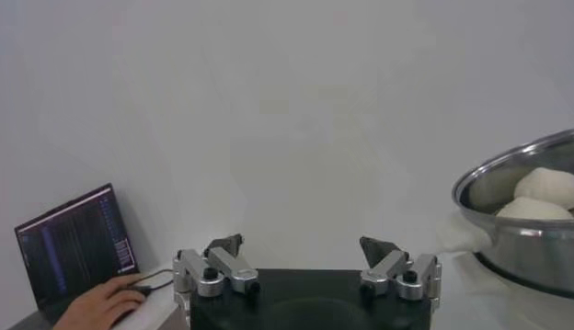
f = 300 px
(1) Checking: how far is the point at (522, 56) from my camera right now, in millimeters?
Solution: About 589mm
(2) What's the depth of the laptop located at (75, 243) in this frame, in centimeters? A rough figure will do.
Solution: About 83cm
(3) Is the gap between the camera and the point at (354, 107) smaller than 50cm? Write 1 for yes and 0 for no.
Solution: 0
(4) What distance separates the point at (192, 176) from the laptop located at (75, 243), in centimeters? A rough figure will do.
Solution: About 40cm
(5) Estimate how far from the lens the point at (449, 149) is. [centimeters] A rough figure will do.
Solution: About 64cm
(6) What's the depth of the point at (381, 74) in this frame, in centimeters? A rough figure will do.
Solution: About 65cm
